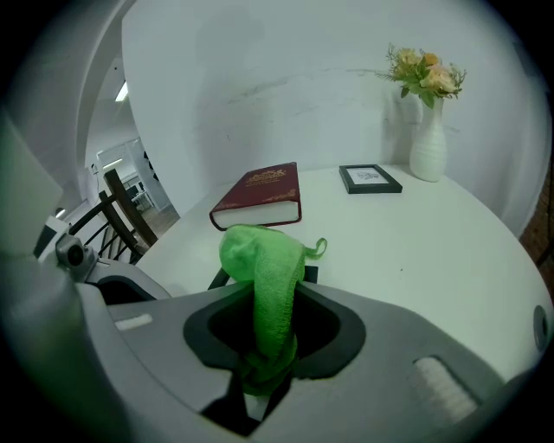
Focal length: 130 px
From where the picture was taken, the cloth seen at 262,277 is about 9.0 cm away.
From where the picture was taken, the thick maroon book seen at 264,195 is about 21.1 cm away.
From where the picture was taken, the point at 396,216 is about 15.8 cm away.
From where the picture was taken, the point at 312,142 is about 35.3 cm away.
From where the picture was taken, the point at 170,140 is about 42.3 cm away.
